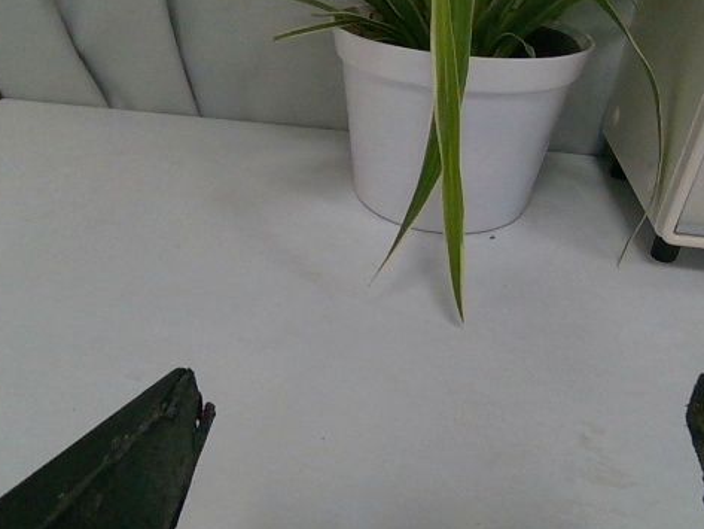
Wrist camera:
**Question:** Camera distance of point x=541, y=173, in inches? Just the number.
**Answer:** 21.0

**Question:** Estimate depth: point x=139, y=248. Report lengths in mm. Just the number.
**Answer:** 410

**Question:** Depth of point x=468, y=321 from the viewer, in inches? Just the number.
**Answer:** 13.7

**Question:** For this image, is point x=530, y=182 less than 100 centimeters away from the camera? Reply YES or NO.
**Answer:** YES.

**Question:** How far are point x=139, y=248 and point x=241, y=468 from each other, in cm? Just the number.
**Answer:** 20.6

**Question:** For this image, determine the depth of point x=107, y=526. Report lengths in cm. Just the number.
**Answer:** 7.3

